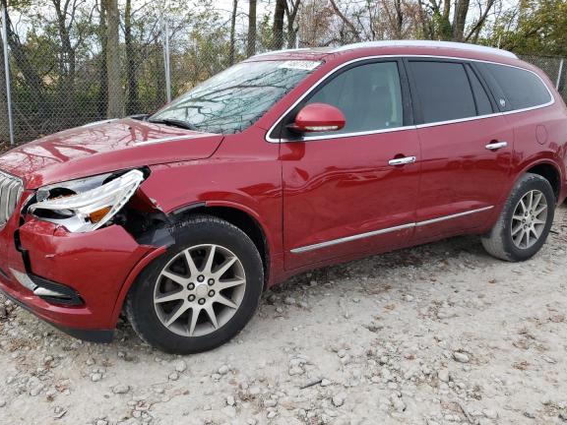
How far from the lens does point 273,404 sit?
8.48ft

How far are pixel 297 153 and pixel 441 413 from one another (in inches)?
64.1

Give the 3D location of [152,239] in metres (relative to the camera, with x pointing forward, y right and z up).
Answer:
(2.64, -0.68, -0.14)

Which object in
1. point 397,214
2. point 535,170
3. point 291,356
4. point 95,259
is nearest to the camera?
point 95,259

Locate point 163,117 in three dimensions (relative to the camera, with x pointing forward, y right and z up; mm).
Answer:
(3733, -871, 692)

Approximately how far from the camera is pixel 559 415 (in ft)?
8.43

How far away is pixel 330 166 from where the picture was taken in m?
3.25

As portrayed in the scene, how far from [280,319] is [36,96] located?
792cm

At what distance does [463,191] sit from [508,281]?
86 centimetres

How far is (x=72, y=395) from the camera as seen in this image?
8.55 feet

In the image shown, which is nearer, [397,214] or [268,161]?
[268,161]

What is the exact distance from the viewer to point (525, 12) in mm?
19079

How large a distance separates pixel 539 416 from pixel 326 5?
20.2m

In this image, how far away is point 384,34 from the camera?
740 inches

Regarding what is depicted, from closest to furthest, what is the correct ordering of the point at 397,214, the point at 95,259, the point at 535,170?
1. the point at 95,259
2. the point at 397,214
3. the point at 535,170

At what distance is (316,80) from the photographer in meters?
3.31

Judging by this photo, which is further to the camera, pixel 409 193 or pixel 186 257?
pixel 409 193

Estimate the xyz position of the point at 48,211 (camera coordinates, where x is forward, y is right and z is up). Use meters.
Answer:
(2.60, -1.19, 0.01)

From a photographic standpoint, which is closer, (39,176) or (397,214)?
(39,176)

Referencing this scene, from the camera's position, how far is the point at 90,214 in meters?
2.54

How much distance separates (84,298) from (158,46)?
27.2 feet

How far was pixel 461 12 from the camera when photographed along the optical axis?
15.9 m

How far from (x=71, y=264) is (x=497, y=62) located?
12.2 feet
